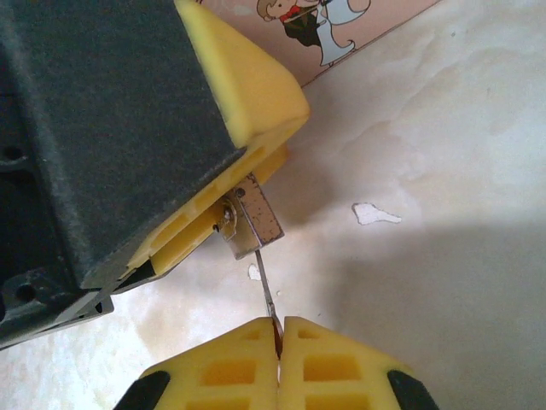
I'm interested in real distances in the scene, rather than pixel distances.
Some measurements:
distance between the spot at pixel (335, 166) and the spot at pixel (317, 185):
0.9 cm.
Euclidean distance the table at (444, 170) to the spot at pixel (198, 313):
11.6 cm.
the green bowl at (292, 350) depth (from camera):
Not found.
